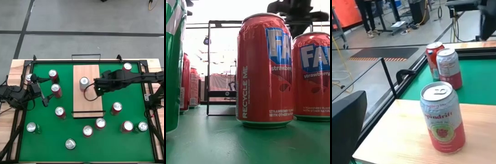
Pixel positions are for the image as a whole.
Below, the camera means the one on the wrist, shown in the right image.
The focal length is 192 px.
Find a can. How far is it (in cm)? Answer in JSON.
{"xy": [442, 117], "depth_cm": 31.4}
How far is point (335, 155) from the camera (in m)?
0.07
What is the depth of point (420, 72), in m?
0.76
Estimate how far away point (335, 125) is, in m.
0.07
